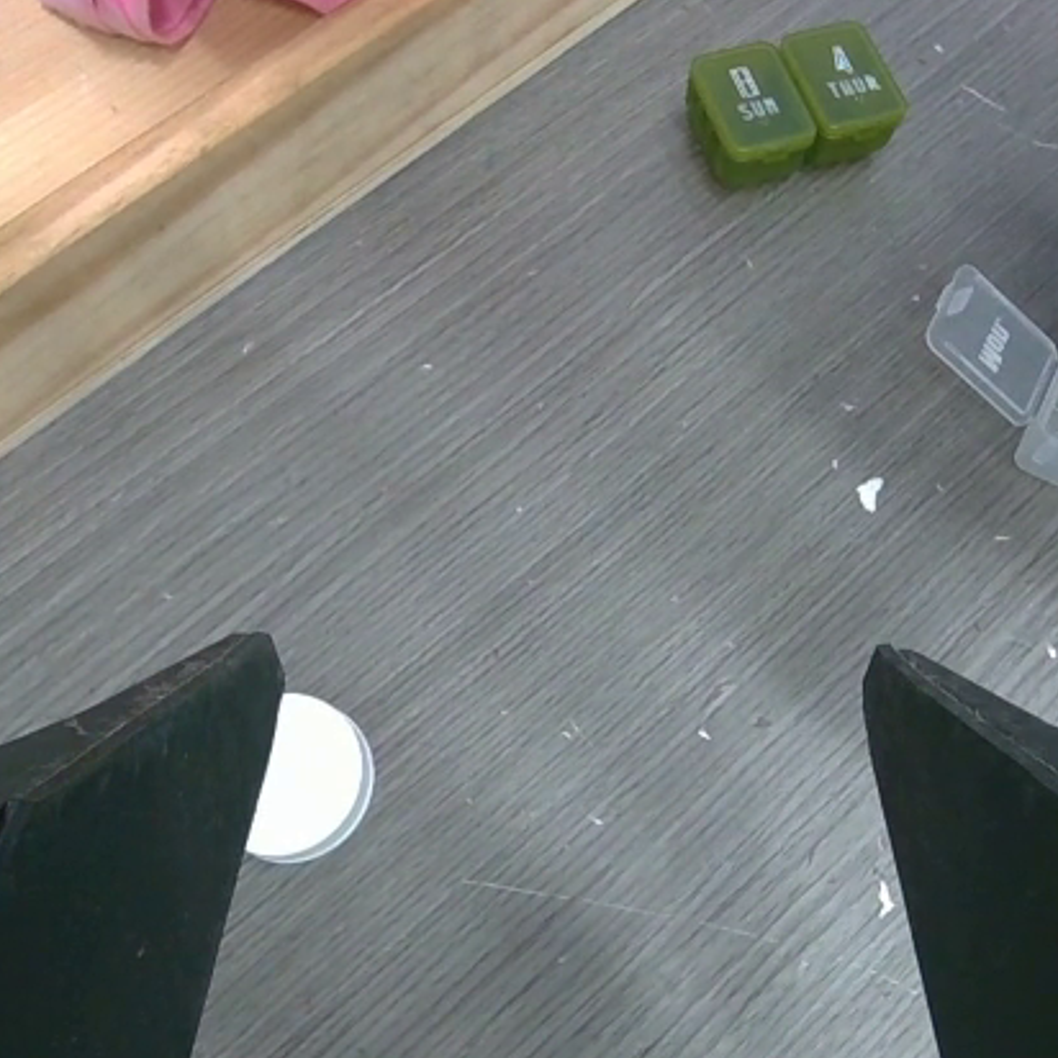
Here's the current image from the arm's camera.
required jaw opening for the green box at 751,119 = 3.2 centimetres
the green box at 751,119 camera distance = 29.6 centimetres
